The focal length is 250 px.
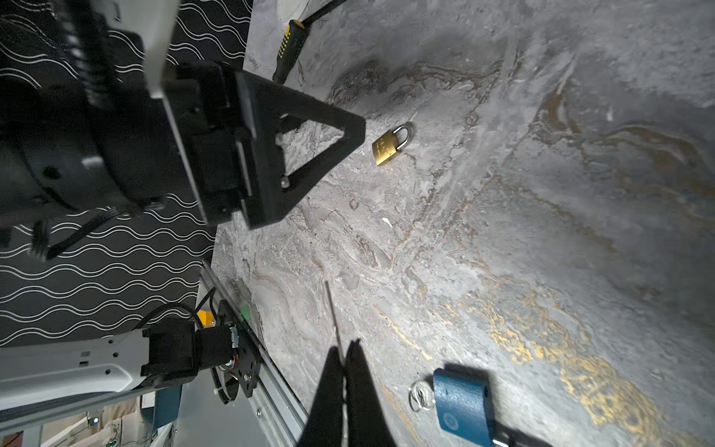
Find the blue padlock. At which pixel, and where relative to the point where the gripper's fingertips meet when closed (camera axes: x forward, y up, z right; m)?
(462, 406), offset (0.073, -0.068, 0.080)

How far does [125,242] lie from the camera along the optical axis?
57.2cm

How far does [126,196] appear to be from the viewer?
125mm

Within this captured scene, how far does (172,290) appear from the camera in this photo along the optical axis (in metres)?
0.65

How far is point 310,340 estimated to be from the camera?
1.039 ft

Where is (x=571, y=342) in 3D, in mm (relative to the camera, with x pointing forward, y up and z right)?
(141, -67, 129)

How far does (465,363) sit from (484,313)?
38 millimetres

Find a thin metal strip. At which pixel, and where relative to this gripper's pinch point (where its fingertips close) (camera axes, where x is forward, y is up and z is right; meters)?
(332, 309), offset (0.196, -0.050, -0.013)

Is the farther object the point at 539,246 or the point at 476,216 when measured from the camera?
the point at 476,216

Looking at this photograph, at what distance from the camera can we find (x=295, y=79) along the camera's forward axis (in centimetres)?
40.2

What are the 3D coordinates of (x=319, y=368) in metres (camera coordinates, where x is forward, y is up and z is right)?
(0.297, -0.169, -0.030)

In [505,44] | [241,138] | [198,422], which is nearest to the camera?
[241,138]

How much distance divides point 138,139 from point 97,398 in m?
0.51

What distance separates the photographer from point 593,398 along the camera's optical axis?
5.24 inches

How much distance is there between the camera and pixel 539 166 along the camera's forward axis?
15.9 cm

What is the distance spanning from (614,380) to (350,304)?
0.641 ft

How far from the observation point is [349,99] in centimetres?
30.0

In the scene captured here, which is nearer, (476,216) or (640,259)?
(640,259)

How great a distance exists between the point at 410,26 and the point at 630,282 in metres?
0.25
